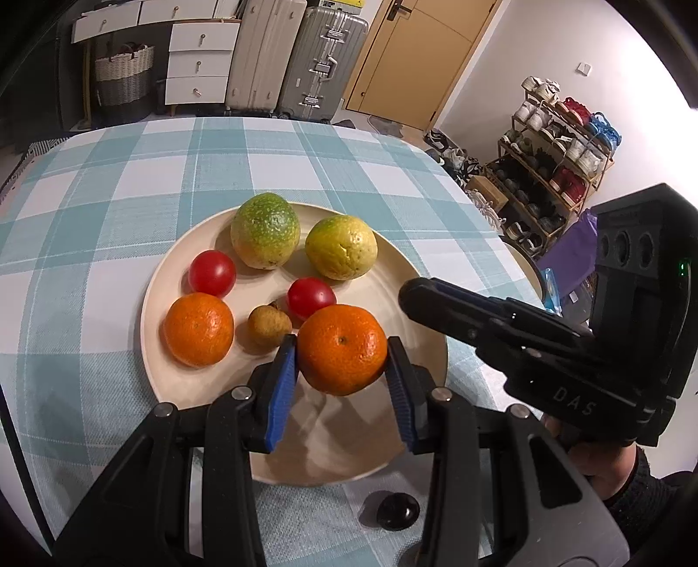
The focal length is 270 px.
The small brown longan at 269,325 — depth?
about 14.4 centimetres
When you look at this picture and think about how far things are from the camera, which would you say is nearer, the cream plate at 395,279 or the point at 415,155?
the cream plate at 395,279
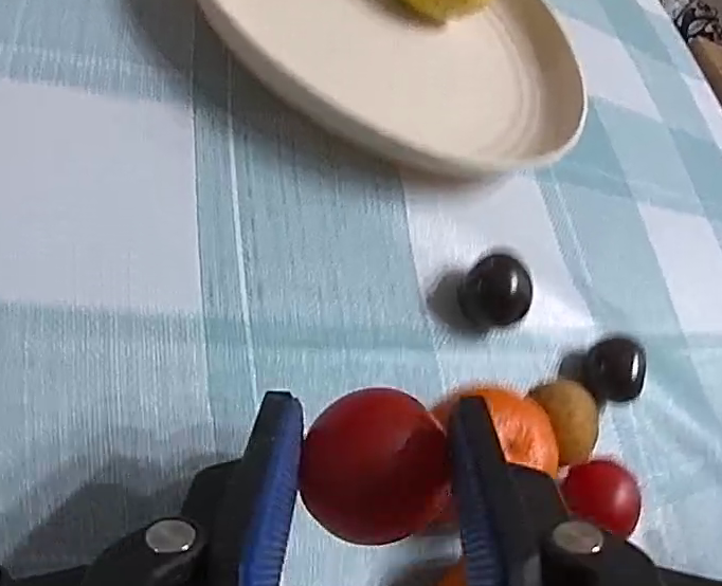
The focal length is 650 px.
The large red fruit at 374,467 — depth?
about 12.1 centimetres
When you look at this picture and think about how far things are from the camera, which would you say is nearer, the point at 200,181 or the point at 536,180?
the point at 200,181
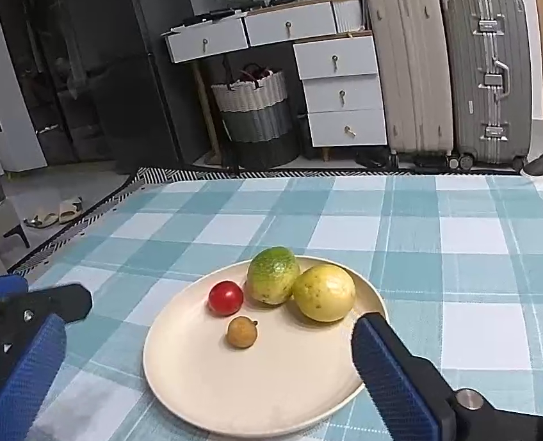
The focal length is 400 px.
The point at 215,72 — depth?
about 201.6 centimetres
When you look at this picture and think about how far things are from the camera, which would you say is nearer, the cream plate at 191,379 or the green citrus at 273,276?
the cream plate
